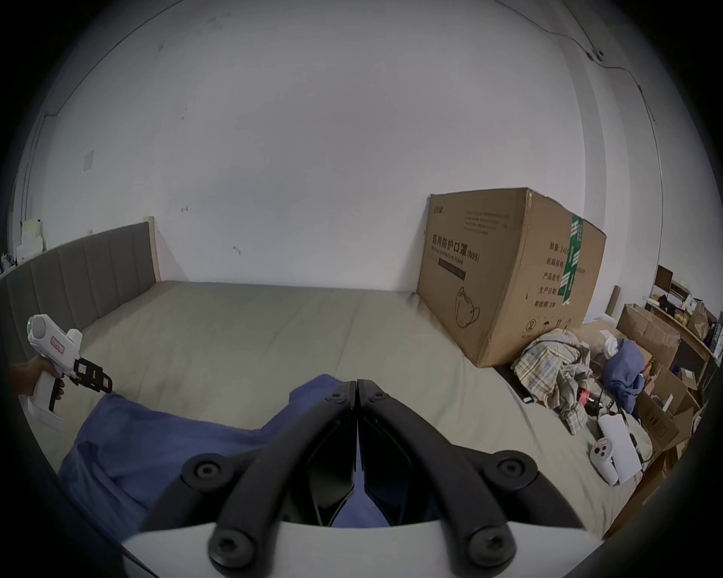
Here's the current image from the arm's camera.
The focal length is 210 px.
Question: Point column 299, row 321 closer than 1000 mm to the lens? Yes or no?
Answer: yes

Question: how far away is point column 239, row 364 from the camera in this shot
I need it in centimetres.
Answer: 45.8 cm

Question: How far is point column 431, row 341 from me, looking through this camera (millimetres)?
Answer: 653 mm

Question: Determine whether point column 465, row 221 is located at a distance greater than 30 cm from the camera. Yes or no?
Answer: yes

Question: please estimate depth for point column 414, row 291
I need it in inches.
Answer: 43.2 in

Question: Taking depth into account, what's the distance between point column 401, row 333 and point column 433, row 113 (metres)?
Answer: 1.034 m

